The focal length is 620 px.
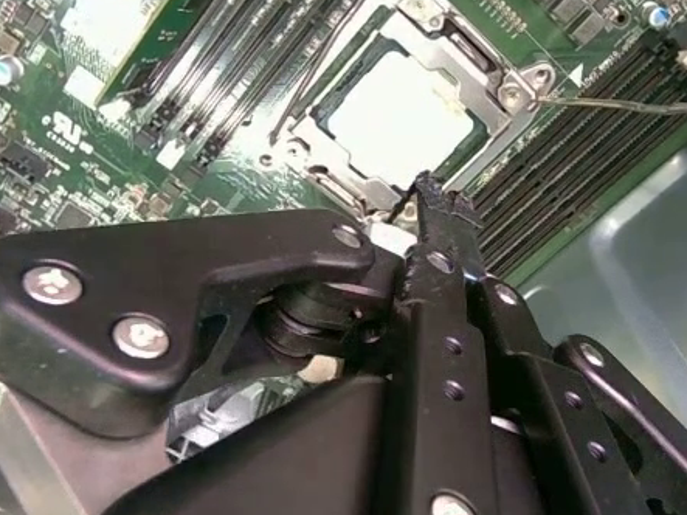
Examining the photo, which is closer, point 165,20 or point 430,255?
point 430,255

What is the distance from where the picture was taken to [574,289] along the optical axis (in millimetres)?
239

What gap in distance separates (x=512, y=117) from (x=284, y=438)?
18.3cm

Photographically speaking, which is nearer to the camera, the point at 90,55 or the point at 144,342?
the point at 144,342

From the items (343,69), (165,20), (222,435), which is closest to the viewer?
(165,20)

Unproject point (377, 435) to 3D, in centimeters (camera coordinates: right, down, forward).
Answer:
(0.4, 2.2, 7.7)

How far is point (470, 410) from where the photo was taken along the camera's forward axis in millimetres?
80

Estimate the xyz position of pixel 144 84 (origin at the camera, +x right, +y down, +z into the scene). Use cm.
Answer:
(-6.9, -6.0, 21.9)

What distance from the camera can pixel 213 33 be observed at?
21.6cm

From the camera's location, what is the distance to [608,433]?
88mm

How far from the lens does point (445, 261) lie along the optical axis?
12.8cm

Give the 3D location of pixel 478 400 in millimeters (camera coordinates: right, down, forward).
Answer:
(18, 19, 82)

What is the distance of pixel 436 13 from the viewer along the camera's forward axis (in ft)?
0.681

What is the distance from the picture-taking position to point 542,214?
0.248 m

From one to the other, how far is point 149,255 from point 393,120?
15.5 cm

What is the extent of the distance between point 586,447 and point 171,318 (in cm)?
5.7

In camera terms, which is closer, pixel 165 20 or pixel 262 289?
pixel 262 289

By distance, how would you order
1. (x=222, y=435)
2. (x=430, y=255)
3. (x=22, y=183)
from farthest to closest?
(x=222, y=435) → (x=22, y=183) → (x=430, y=255)

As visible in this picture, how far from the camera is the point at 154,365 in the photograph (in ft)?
0.225

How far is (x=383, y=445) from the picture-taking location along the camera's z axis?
0.074 meters

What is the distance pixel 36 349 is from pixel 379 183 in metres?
0.182

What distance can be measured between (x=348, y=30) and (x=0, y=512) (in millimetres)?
215

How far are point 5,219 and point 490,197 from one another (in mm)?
199
